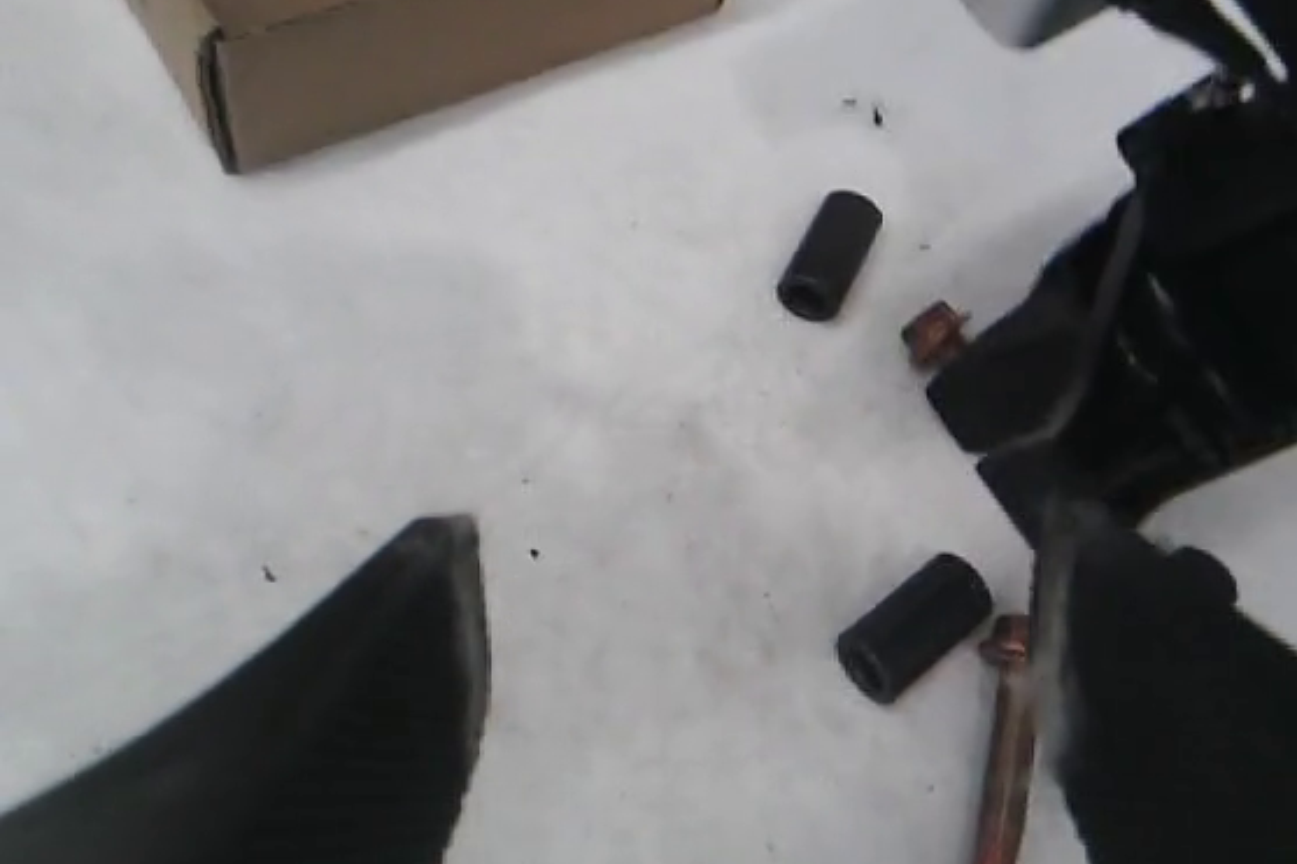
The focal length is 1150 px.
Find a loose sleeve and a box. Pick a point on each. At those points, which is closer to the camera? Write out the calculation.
Loose sleeve: pixel (911, 629), depth ≈ 24.5 cm
Box: pixel (469, 22), depth ≈ 27.7 cm
Compare the depths: 24.5 < 27.7
Closer to the camera: loose sleeve
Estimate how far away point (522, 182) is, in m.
0.295
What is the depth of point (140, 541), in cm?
22.9
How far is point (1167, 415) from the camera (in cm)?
23.7
